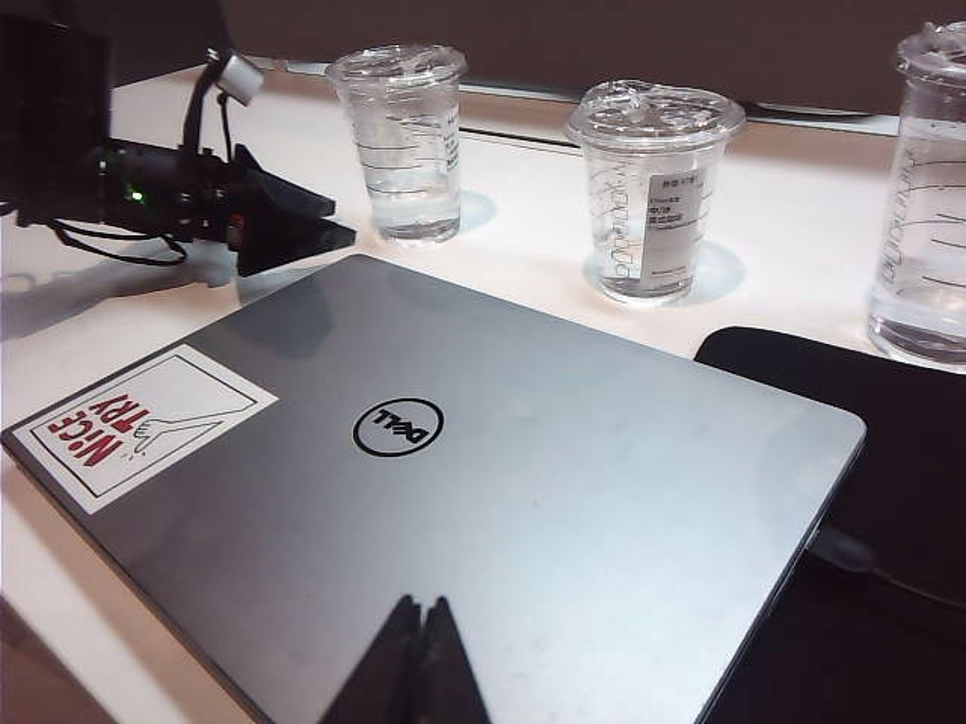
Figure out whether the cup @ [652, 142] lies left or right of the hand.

For the cup @ [652, 142], it's right.

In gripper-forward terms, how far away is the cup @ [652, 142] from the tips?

0.294 metres ahead.

